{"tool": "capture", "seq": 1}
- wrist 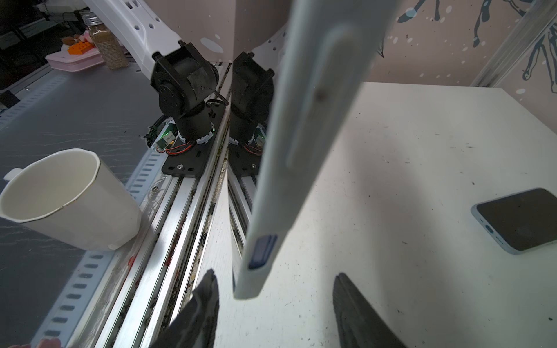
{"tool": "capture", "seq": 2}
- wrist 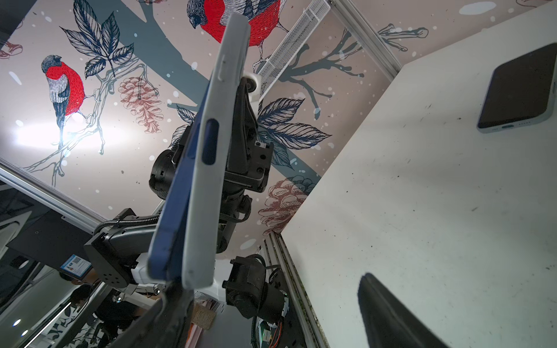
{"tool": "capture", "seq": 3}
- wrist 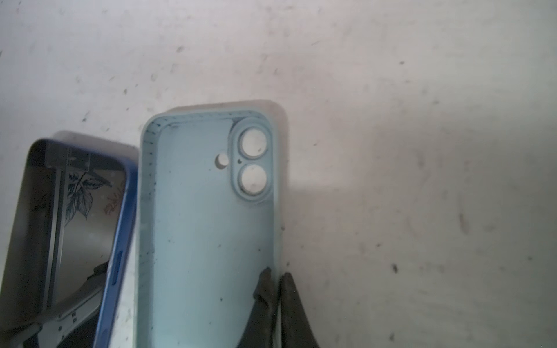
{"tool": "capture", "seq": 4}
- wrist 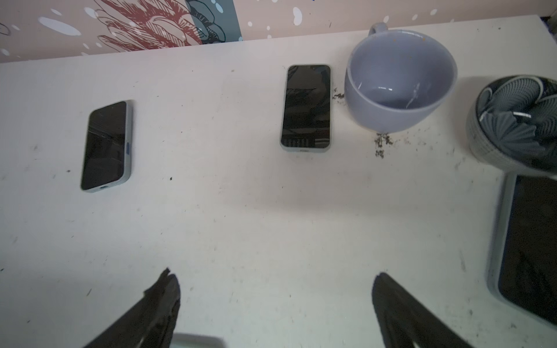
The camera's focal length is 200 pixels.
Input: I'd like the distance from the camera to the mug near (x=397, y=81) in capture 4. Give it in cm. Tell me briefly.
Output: Estimated at 28.0 cm.
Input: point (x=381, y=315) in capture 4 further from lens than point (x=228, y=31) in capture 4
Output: no
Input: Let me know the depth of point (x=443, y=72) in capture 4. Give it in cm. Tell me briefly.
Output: I'd say 22.6 cm.
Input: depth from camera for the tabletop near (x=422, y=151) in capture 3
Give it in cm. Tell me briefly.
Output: Around 9.2 cm.
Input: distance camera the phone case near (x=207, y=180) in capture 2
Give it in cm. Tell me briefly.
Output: The camera is 7.7 cm from the phone case near (x=207, y=180) in capture 2.
